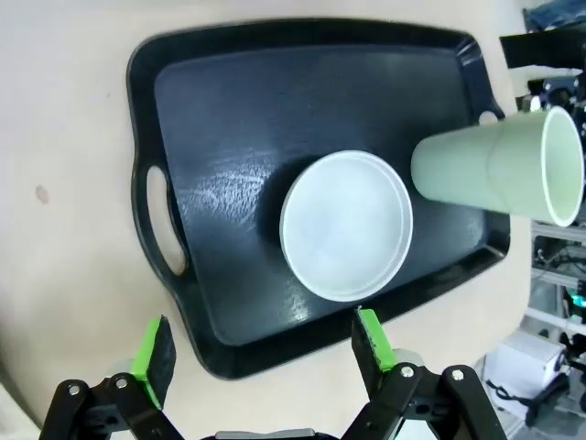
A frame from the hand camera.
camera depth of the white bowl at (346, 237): 257 mm
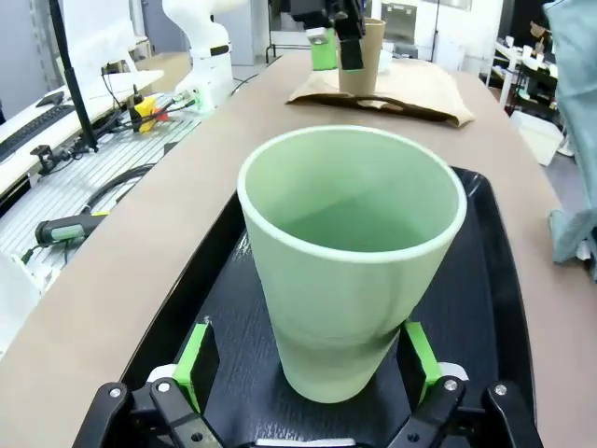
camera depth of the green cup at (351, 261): 92 mm
